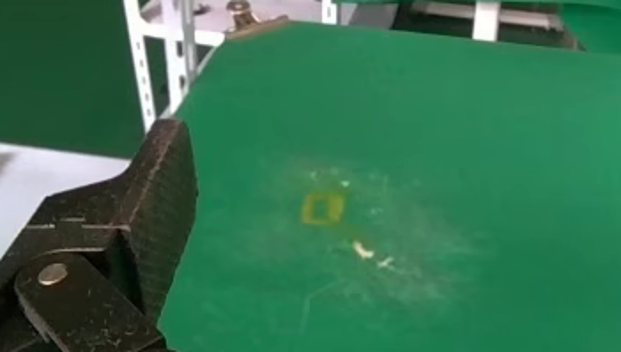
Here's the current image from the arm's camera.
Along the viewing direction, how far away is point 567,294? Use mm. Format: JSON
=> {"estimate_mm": 539}
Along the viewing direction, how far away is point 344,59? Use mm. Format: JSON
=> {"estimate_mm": 780}
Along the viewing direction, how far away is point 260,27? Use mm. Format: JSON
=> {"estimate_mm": 829}
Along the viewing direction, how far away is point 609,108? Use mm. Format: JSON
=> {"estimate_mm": 715}
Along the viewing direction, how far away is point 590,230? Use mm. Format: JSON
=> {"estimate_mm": 588}
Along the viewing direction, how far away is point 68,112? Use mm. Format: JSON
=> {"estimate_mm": 2251}
